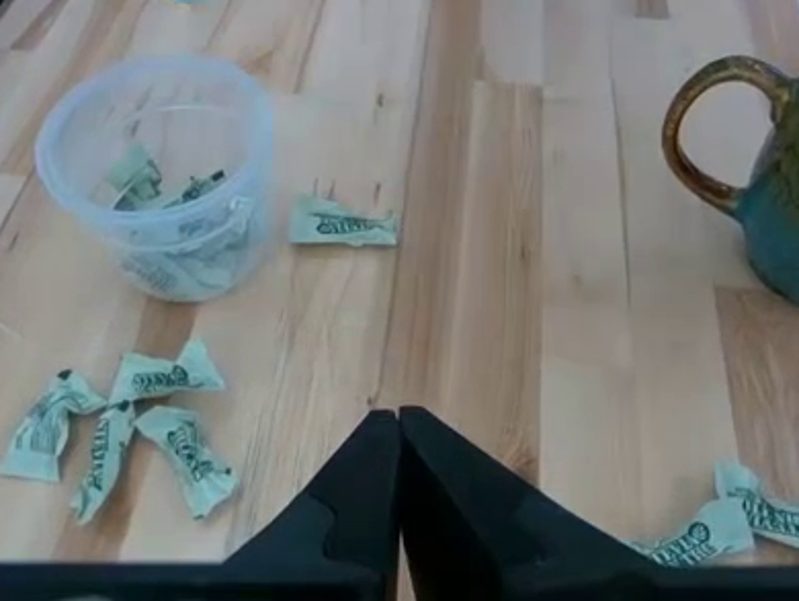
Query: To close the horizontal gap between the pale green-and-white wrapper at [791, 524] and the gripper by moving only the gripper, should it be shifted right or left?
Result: right
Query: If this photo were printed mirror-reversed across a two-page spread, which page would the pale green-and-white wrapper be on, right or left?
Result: left
